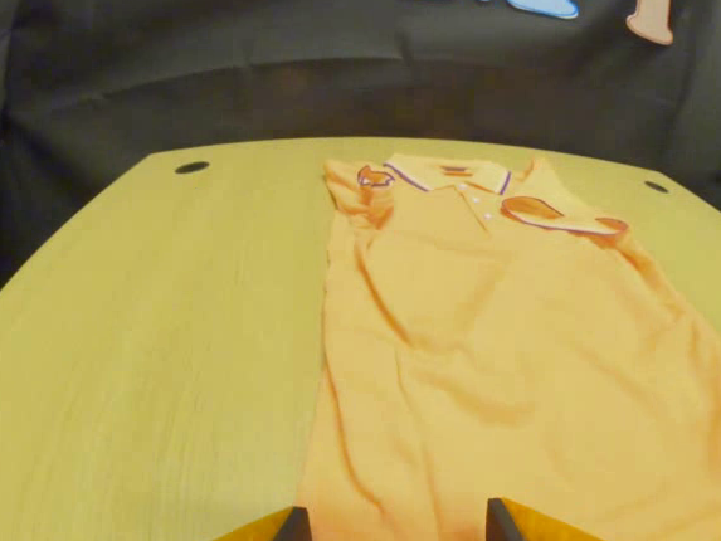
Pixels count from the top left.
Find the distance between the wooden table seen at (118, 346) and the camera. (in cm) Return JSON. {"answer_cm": 26.1}
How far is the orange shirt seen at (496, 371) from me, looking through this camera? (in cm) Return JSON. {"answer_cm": 23.9}
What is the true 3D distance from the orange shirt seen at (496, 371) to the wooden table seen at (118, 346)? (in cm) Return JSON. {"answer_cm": 27.3}
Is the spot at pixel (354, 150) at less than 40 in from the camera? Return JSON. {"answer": true}
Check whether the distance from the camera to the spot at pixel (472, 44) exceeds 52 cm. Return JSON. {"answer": true}
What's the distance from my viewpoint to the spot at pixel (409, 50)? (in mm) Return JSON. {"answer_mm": 696}
